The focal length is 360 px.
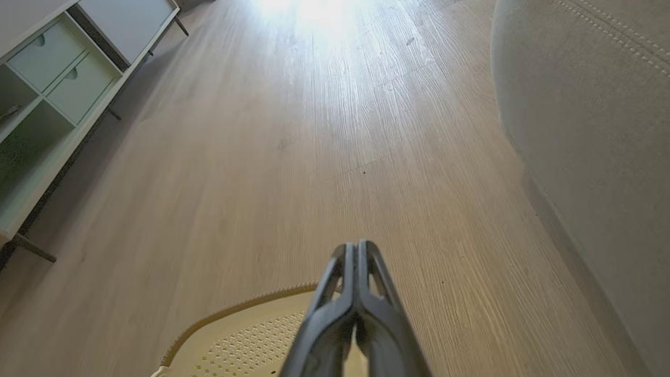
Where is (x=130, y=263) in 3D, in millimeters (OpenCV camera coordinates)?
(-544, 202, 980)

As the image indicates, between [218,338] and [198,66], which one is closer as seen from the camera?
[218,338]

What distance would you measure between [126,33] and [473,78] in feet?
5.77

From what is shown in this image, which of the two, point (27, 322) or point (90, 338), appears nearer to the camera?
point (90, 338)

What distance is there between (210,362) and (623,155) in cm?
53.3

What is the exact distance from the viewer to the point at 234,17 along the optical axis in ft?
7.45

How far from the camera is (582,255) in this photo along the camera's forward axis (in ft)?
1.17

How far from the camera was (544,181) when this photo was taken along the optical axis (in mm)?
393

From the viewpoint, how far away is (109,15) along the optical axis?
1.76m

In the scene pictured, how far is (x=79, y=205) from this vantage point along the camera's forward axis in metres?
1.41

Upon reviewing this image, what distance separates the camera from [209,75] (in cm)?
173.6

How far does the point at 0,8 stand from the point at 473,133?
216.2 cm

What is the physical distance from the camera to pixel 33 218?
4.997 ft

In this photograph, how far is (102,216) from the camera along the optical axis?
125.1 centimetres

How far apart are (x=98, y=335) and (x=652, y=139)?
3.442 feet

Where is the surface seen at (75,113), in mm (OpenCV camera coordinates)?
(-1004, -291, 1433)

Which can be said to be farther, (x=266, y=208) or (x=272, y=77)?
(x=272, y=77)

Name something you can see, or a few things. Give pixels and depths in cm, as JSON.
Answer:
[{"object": "basket", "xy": [223, 362], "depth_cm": 51.5}]
